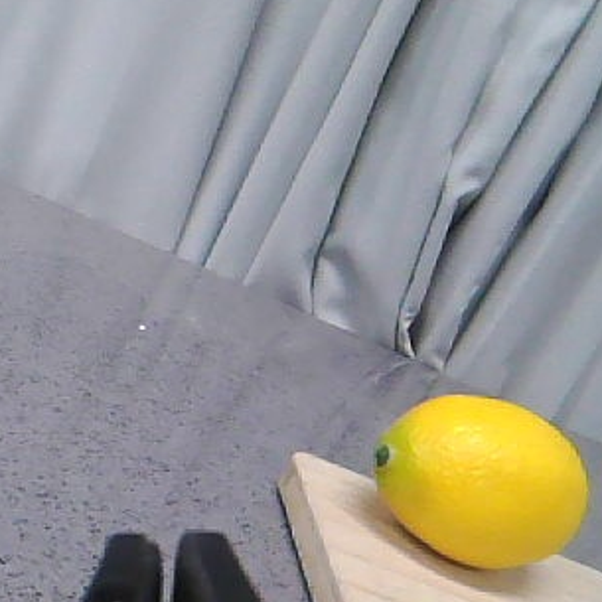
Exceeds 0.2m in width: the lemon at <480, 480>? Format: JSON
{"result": false}
